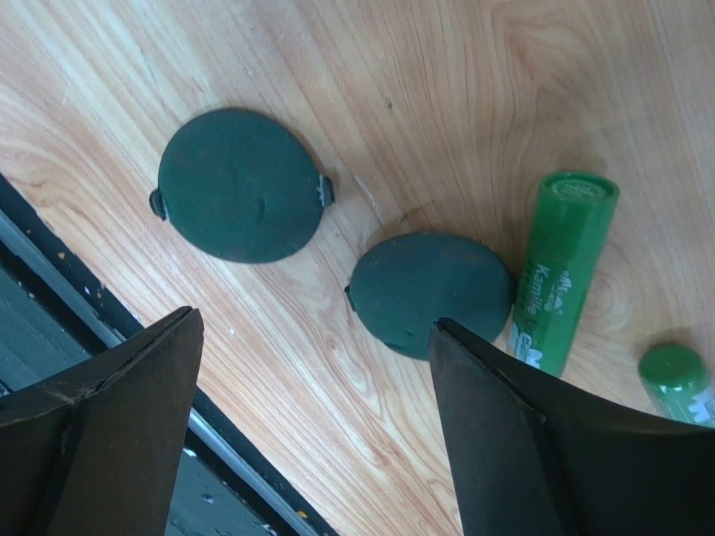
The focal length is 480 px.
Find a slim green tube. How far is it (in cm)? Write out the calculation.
Location: (563, 269)
Endpoints: (525, 260), (591, 280)
Apparent span = sqrt((591 - 525)^2 + (280 - 260)^2) = 69 px
Real span: about 1.8 cm
Depth = focal length * real span / apparent span = 480 * 1.8 / 69 = 12.5 cm
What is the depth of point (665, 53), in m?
0.110
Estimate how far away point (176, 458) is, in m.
0.124
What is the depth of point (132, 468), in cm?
9.5
